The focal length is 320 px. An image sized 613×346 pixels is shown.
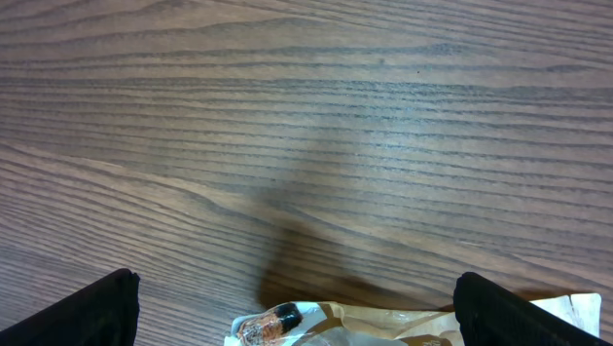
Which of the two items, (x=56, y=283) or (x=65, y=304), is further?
(x=56, y=283)

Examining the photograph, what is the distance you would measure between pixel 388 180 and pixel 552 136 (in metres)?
0.101

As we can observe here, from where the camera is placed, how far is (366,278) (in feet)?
0.656

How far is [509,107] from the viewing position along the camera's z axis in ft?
0.630

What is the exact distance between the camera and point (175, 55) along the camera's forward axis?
0.692 feet

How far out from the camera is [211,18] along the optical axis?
0.684ft

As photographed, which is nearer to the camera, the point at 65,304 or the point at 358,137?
the point at 65,304

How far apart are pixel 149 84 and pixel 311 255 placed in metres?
0.158

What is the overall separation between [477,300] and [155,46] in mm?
230

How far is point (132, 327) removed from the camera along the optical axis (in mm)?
93

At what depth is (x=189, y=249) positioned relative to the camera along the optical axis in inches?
8.28

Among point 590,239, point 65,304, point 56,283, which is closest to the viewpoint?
point 65,304

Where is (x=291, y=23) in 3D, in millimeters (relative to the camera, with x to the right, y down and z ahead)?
(-10, -97, 204)

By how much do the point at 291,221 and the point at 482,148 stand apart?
0.417 feet

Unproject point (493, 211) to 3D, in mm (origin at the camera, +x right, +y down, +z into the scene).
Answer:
(115, 24, 193)

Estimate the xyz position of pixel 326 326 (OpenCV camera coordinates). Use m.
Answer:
(0.011, 0.083, 0.169)

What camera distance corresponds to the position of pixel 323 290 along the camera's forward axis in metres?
0.202

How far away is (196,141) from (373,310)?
0.520 feet

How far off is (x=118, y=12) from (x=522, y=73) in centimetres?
26.7

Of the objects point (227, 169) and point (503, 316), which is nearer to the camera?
point (503, 316)

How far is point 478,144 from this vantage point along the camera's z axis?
7.63 inches

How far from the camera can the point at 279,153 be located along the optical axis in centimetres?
20.5

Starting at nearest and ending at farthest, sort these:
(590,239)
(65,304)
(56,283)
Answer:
(65,304)
(590,239)
(56,283)
